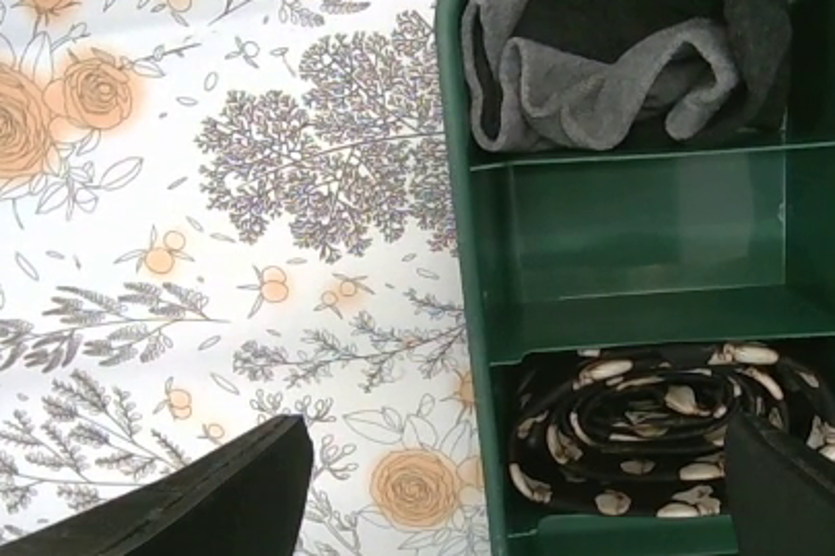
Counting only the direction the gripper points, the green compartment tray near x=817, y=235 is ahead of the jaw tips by 12.2 cm.
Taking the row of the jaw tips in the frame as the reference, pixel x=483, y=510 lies below it.
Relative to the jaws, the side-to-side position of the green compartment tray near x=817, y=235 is 10.2 cm right.
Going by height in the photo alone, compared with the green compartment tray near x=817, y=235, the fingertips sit lower.
